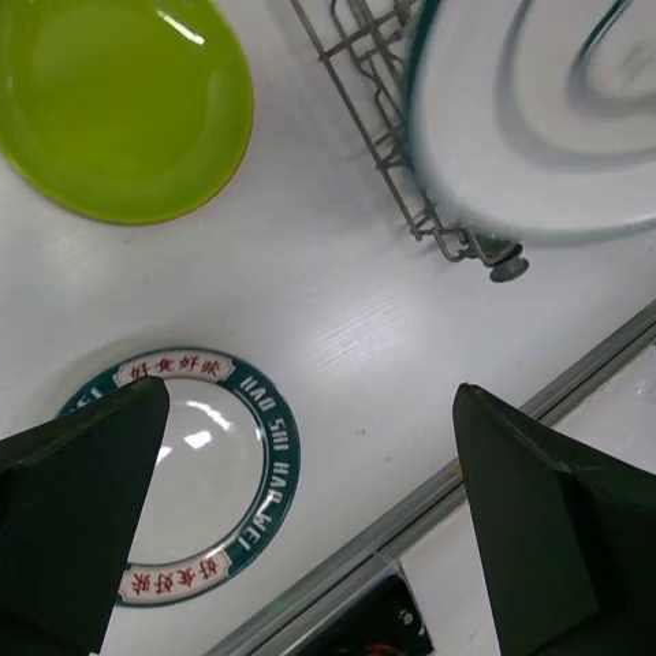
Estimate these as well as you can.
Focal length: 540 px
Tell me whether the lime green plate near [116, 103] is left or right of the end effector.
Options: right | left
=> left
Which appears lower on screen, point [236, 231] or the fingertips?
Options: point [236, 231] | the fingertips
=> the fingertips
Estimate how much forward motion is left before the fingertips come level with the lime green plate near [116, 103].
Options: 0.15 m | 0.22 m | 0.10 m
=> 0.22 m
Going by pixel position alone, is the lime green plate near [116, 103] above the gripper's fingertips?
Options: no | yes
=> yes
